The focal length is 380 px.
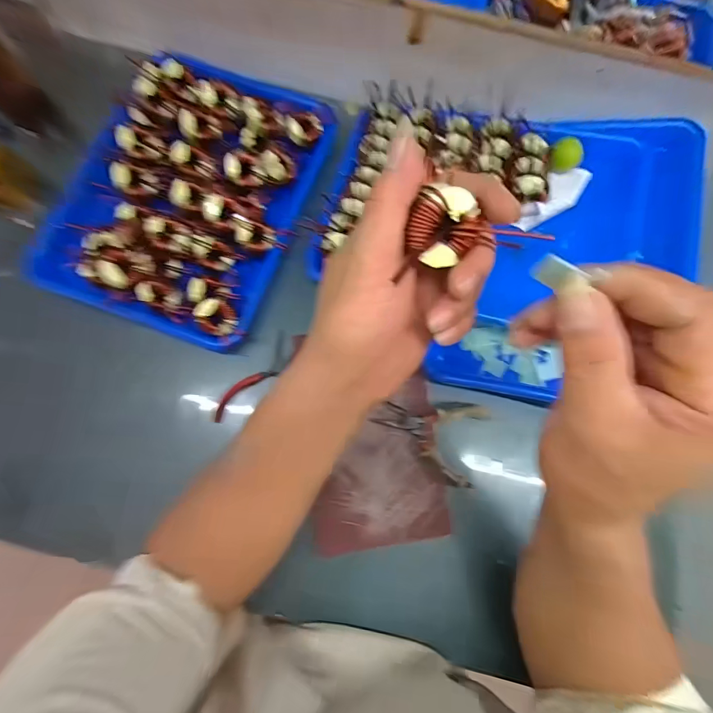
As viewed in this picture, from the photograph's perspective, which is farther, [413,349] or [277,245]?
[277,245]

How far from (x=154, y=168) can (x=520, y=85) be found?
0.43 metres

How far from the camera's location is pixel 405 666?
0.33 metres

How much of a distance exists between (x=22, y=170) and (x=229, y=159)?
0.26 m

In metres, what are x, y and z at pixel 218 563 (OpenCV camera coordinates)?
(-0.102, 0.153, 0.279)

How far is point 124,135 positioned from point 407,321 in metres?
0.42

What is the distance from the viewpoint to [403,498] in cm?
39.3

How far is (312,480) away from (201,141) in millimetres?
406

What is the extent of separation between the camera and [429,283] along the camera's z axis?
0.653 ft

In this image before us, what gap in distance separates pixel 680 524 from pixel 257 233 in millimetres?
542

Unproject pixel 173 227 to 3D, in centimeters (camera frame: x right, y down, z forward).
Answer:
(-19.8, -14.0, 40.8)

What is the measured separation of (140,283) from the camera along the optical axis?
15.64 inches

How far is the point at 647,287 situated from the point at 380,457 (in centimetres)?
30.0

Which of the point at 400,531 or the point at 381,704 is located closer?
the point at 381,704

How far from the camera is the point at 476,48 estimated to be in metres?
0.40

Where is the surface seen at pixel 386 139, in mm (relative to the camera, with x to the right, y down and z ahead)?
(35, -255, 445)

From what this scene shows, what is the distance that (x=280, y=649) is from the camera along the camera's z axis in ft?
1.04

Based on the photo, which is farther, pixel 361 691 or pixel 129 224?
pixel 129 224

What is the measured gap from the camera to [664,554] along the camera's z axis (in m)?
0.40

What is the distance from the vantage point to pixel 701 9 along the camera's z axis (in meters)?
0.53

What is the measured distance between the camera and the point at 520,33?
392mm

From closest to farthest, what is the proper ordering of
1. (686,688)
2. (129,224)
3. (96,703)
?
1. (96,703)
2. (686,688)
3. (129,224)

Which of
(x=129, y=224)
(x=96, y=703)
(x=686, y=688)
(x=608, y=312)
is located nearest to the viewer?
(x=608, y=312)
